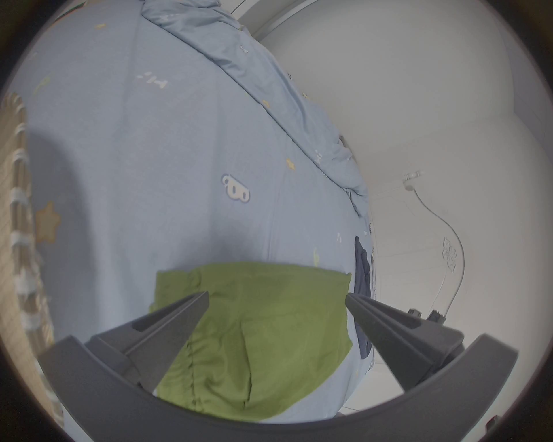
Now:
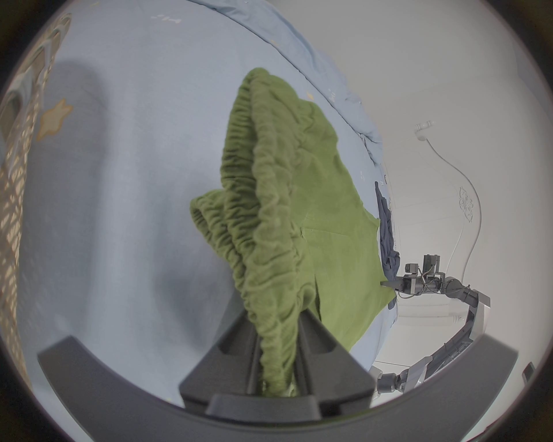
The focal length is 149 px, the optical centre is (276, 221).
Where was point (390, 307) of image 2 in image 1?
[363, 357]
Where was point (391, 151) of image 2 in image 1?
[378, 199]
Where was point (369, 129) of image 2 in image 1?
[355, 184]
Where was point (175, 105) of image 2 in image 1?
[143, 222]
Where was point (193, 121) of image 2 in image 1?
[158, 239]
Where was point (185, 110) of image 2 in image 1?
[151, 227]
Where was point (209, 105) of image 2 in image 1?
[173, 217]
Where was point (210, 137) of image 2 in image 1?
[172, 253]
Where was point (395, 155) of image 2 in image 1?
[381, 204]
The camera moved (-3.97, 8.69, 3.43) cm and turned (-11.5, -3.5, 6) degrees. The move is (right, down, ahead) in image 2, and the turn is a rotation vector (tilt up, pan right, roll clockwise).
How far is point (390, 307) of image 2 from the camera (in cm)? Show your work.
Same point in image 1: (363, 357)
Lens distortion: too large to triangulate
Depth by eye ≈ 55.7 cm
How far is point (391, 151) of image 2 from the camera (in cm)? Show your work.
Same point in image 1: (378, 199)
Lens distortion: too large to triangulate
Depth by eye ≈ 97.3 cm
